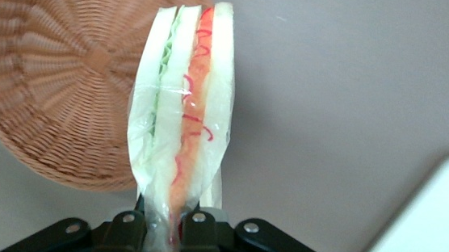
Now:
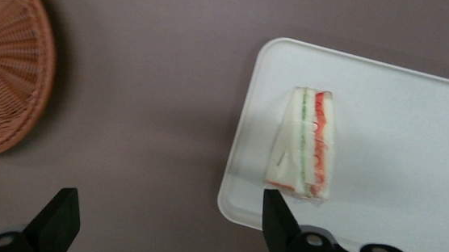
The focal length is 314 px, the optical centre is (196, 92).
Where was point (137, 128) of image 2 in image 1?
[265, 199]
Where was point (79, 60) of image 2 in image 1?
hidden
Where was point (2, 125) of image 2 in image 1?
[111, 151]
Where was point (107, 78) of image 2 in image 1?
[250, 135]
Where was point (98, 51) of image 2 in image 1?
[251, 102]
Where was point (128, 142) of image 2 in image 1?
[249, 210]
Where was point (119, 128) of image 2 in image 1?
[243, 191]
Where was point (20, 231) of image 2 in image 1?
on the gripper
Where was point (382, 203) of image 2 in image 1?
out of view
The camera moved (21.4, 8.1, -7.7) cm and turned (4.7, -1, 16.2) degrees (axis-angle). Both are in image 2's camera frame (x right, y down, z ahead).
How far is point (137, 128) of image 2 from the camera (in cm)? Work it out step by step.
Match in image 1: (265, 199)
Lens distortion: small
With the camera's turn undone = (265, 199) rotated by (-4.7, 1, -16.2) degrees = (305, 203)
Disparity in x = 305 - 137 = 168 px
Pixels from centre = 305 - 196 = 109 px
Depth = (focal length * move right - pixels from centre * move ahead) / disparity = (314 * 21.4 - 109 * (-7.7)) / 168 = (6719.6 - (-839.3)) / 168 = 7558.9 / 168 = 45.0 cm
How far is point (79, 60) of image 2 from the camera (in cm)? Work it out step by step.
Match in image 1: hidden, so can't triangulate
Depth by eye: about 44.8 cm
